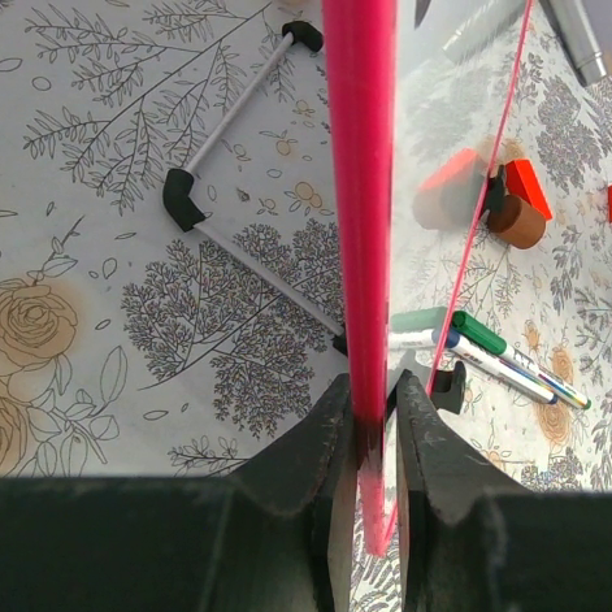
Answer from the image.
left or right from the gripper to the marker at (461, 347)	right
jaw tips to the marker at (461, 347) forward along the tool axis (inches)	4
